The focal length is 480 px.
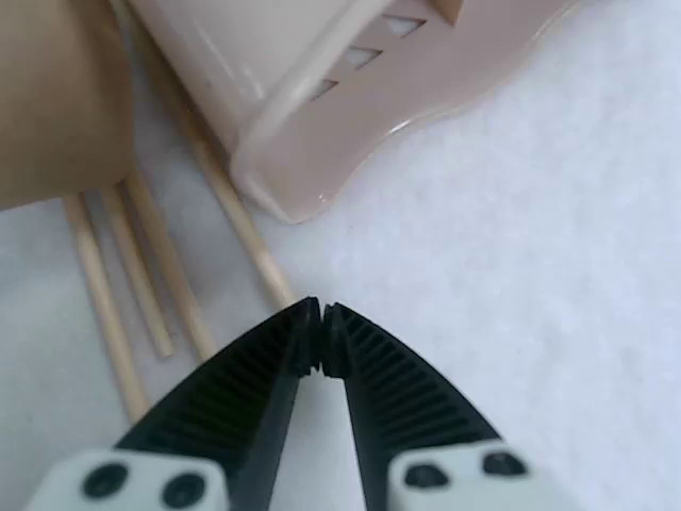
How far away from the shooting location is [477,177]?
0.455 ft

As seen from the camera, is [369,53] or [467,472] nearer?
[467,472]

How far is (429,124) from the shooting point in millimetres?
141

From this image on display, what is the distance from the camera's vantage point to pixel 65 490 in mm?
70

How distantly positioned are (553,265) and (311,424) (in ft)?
0.27

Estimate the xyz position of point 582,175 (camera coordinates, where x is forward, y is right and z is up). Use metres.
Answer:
(0.137, 0.070, 0.021)

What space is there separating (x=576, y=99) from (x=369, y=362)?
0.10m

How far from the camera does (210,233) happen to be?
142 millimetres

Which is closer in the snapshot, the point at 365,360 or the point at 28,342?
the point at 365,360

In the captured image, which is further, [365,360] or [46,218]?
[46,218]

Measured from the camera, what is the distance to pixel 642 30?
137 mm

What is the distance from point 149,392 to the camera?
0.14 metres

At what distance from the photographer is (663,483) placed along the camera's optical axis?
12.8 centimetres

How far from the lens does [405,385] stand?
0.320 feet

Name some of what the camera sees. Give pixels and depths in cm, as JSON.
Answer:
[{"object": "chopstick", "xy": [250, 250], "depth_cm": 13.9}]

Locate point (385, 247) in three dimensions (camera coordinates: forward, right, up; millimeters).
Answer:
(139, 15, 0)

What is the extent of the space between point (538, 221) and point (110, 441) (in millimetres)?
136

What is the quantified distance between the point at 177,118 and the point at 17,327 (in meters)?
0.08
